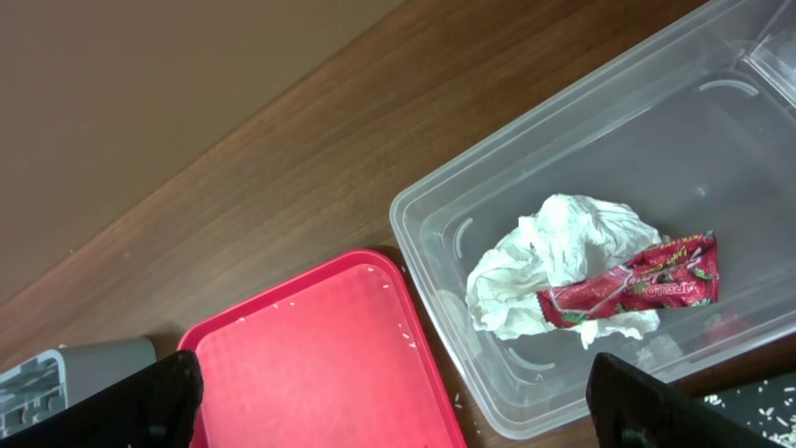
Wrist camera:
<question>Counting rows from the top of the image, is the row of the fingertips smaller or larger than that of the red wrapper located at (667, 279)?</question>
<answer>The row number is larger for the fingertips.</answer>
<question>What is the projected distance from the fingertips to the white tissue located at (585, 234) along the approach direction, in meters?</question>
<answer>0.215 meters.</answer>
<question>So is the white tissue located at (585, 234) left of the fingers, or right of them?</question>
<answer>Right for the white tissue located at (585, 234).</answer>
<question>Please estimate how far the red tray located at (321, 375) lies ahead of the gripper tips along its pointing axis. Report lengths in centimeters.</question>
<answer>23.8 centimeters forward.</answer>
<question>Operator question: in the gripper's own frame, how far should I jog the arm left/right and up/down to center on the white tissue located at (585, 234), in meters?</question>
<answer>Shift 0.149 meters to the right and 0.069 meters down.</answer>
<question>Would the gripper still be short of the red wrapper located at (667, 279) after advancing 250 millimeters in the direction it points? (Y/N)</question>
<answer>N</answer>
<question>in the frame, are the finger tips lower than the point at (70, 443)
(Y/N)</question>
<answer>N.</answer>
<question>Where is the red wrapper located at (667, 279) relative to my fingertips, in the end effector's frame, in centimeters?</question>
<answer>The fingertips will meet the red wrapper located at (667, 279) after a gripper-frame move of 19.9 centimeters to the right, 8.8 centimeters down and 17.9 centimeters forward.</answer>
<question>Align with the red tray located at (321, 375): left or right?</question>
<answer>I'm going with left.</answer>
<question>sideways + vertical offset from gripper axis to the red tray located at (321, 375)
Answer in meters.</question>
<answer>The sideways and vertical offset from the gripper's axis to the red tray located at (321, 375) is 0.076 meters to the left and 0.242 meters down.</answer>
